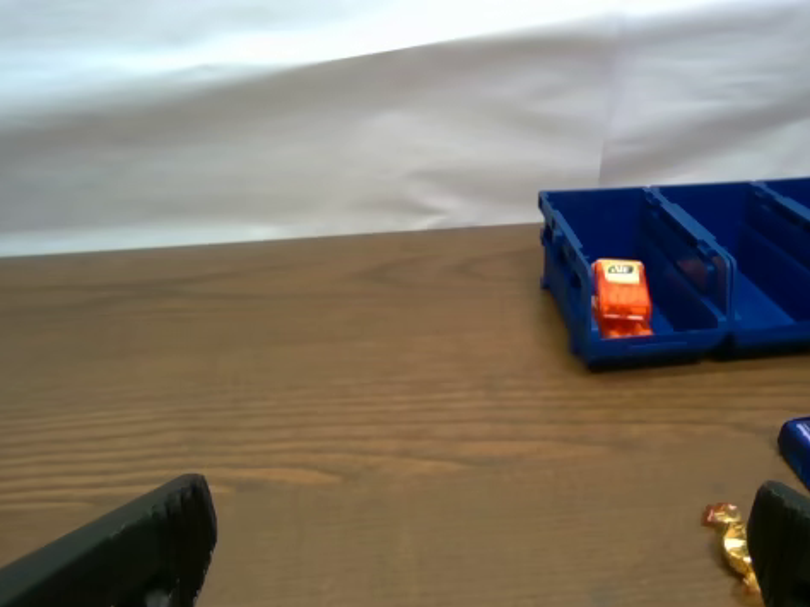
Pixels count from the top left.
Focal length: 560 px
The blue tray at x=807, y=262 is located 430 millimeters from the end effector's fingertips.
